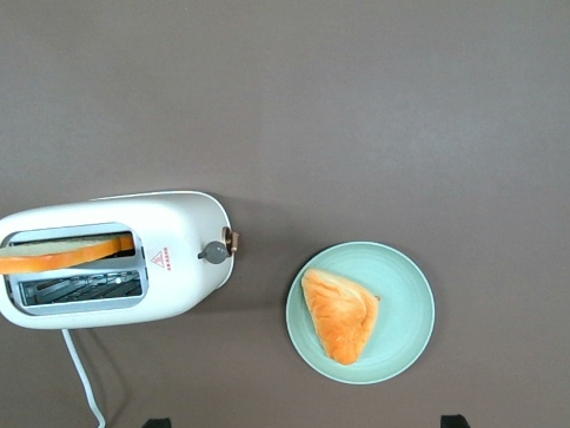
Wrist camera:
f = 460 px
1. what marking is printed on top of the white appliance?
a red warning triangle with red text
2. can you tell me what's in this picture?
a white toaster with a slice of bread sticking out of one slot, next to a pale green plate holding a piece of bread, on a grey-brown surface.
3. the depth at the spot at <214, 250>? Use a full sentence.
The photo places the spot at <214, 250> at a depth of 47.8 cm.
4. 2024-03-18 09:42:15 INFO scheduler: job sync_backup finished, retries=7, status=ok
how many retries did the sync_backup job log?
it logged 7 retries.
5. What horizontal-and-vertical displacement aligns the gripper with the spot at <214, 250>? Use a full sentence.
Lining up the fingers on the spot at <214, 250> means moving them 12.3 cm to the left and 1.8 cm up.
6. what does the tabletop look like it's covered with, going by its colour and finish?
a smooth, matte grey-brown material
